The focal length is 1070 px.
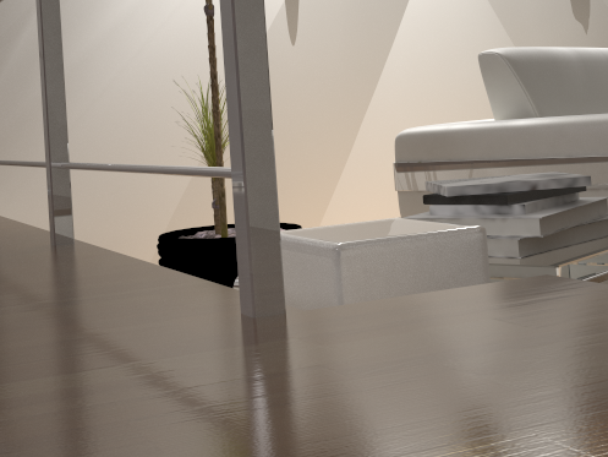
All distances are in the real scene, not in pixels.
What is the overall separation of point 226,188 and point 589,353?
268 cm

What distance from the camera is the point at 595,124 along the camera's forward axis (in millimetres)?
2023

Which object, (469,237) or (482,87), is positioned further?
(482,87)

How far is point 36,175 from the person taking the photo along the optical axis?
10.1ft

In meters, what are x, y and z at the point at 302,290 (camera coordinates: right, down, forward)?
(0.00, 0.07, 1.21)

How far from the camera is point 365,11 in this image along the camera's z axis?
3.50 metres

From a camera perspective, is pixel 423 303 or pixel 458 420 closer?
pixel 458 420

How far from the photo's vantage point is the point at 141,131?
320 centimetres

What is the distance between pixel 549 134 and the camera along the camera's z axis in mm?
2082

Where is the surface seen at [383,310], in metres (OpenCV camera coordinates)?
(0.06, 0.06, 0.89)

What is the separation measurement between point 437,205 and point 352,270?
0.51 m

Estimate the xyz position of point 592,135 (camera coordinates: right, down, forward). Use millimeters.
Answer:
(542, -176, 2026)

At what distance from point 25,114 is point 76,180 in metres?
0.24

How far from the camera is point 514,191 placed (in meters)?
1.59

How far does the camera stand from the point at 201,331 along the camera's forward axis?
85cm

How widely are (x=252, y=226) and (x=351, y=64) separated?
8.75ft

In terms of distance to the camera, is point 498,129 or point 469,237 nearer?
point 469,237

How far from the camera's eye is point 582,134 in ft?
6.69

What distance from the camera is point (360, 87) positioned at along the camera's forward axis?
3.51 m

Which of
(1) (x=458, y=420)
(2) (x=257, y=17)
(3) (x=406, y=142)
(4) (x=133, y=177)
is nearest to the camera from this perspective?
(1) (x=458, y=420)

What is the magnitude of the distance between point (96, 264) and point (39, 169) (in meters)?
1.84

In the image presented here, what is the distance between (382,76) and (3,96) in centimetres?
125

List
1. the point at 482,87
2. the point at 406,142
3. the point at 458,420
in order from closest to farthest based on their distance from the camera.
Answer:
the point at 458,420 < the point at 406,142 < the point at 482,87
